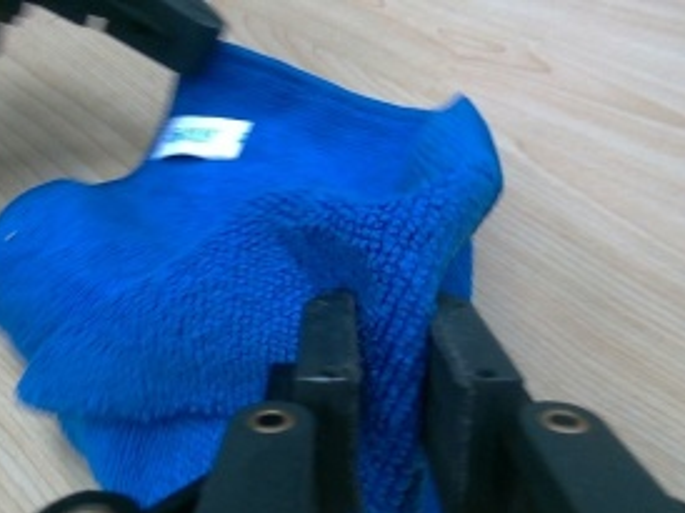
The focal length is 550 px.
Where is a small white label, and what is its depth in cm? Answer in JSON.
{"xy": [198, 136], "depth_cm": 21.4}
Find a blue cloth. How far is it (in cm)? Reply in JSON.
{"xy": [181, 331], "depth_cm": 12.6}
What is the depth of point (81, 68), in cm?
28.0
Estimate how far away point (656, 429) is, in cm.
14.8
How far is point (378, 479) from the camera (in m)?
0.088
